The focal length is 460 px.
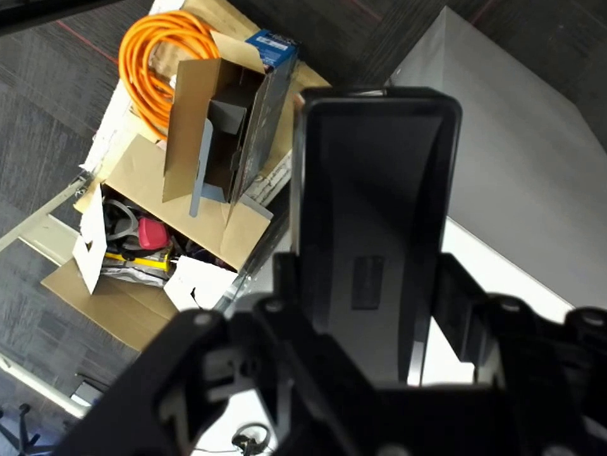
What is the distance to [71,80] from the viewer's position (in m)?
1.62

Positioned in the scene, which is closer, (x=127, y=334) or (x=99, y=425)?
(x=99, y=425)

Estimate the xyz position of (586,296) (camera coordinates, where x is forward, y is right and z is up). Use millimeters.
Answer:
(452, 264, -64)

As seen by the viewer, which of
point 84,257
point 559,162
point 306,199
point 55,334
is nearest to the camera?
point 306,199

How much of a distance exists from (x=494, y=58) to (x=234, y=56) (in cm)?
63.7

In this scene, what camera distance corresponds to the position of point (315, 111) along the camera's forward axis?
13.6cm

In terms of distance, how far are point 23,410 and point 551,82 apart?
333.3 centimetres

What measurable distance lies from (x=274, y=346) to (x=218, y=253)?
115.8 cm

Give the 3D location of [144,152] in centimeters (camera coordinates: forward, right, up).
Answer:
(122.3, -42.7, 20.3)

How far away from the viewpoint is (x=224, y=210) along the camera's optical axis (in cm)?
124.2

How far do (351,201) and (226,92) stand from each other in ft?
2.92

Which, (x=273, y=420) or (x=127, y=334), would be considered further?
(x=127, y=334)

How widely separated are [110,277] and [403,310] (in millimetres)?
1409

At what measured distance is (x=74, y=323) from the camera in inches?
96.03

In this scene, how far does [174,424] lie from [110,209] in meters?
1.31

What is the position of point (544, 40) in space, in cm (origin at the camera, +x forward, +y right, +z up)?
(130.1, 64.9, 50.6)

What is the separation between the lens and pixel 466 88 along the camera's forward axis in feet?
2.57

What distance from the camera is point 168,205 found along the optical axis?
1.22 m

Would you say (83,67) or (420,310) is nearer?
(420,310)

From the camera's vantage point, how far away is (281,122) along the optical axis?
1.36 m

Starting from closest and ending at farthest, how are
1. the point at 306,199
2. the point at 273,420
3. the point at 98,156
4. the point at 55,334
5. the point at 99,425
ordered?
the point at 99,425 < the point at 273,420 < the point at 306,199 < the point at 98,156 < the point at 55,334

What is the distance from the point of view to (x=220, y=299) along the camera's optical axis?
137.7 centimetres

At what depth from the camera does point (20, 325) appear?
8.477ft
